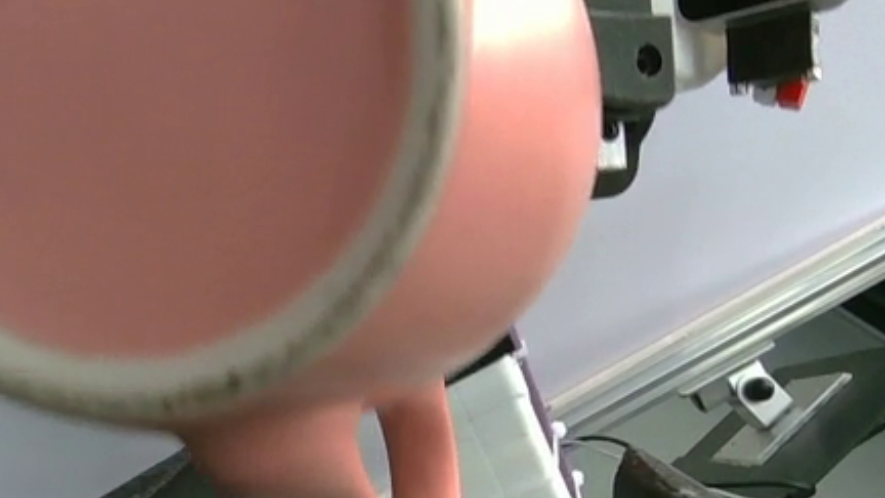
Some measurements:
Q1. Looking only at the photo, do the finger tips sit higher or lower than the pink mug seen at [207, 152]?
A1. lower

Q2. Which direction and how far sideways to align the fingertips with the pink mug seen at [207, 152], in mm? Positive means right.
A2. -14

